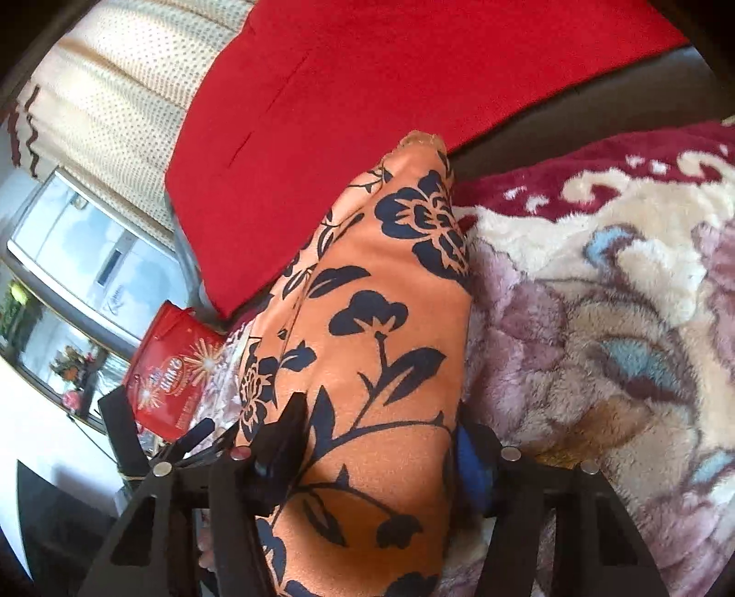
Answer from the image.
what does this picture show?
it shows a black gripper at an orange cloth with dark flowers on it, with a plush floral blanket and a red cloth behind.
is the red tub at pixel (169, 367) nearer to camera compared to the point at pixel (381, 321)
No.
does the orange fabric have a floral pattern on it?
yes, it has dark flowers and leaves all over it.
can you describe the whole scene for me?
a black gripper is at a piece of orange fabric with a dark floral pattern, which stands up in the middle of the view. around it are a fluffy blanket with a flower design, a big red cloth and a shiny red container with writing on it. the view is tilted, with a dotted cream curtain or cloth and a glass-fronted piece or window off to the left.
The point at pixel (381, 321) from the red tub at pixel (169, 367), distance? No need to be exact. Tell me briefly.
It comes to 0.70 m.
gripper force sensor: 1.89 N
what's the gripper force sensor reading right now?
it's reading 1.89 N.
